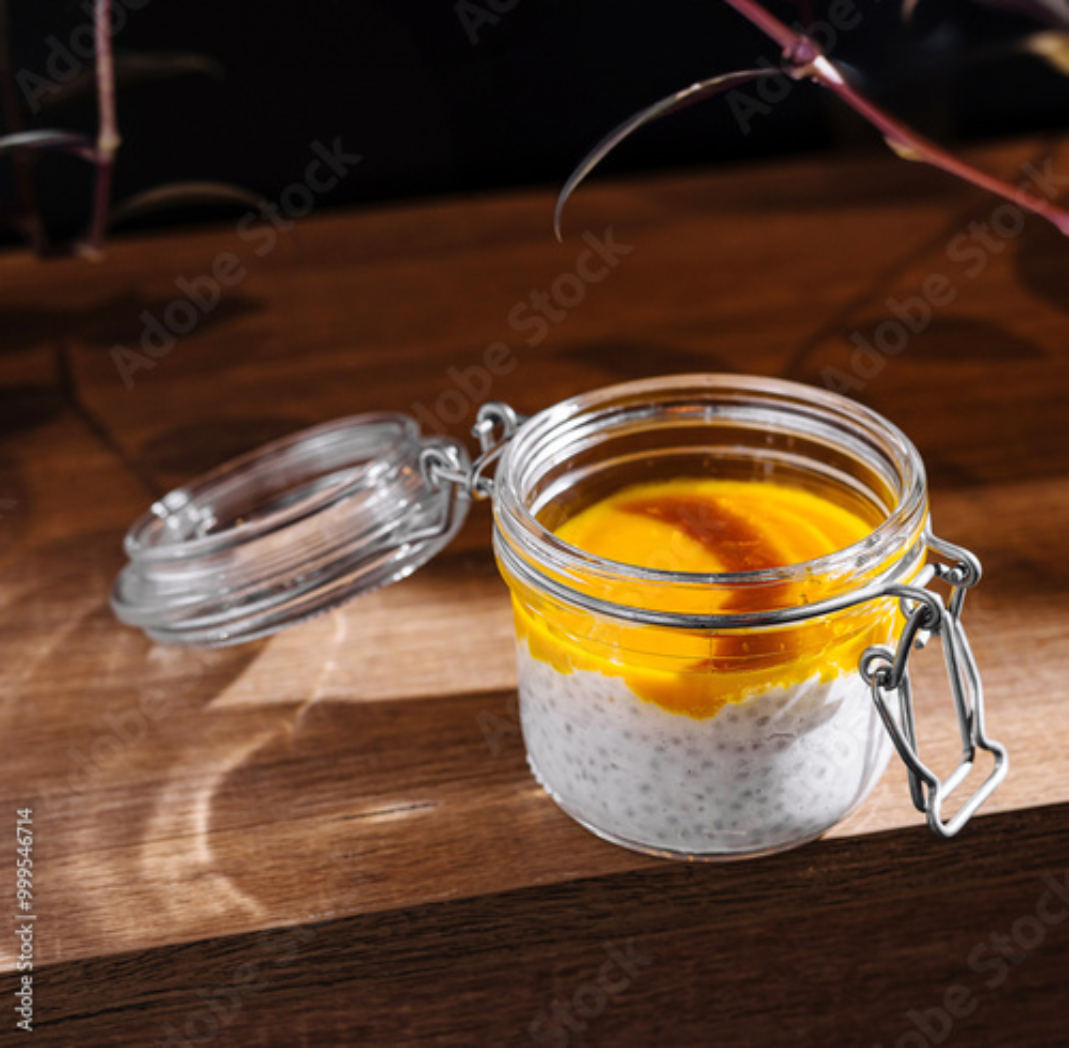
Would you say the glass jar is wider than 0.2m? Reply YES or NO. NO.
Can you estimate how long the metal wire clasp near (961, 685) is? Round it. 0.06m.
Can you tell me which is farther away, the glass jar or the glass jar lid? The glass jar lid.
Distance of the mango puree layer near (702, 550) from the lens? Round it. 0.46m.
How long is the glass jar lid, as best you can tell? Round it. 0.09m.
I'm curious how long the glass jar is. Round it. 0.18m.
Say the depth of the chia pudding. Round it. 0.44m.
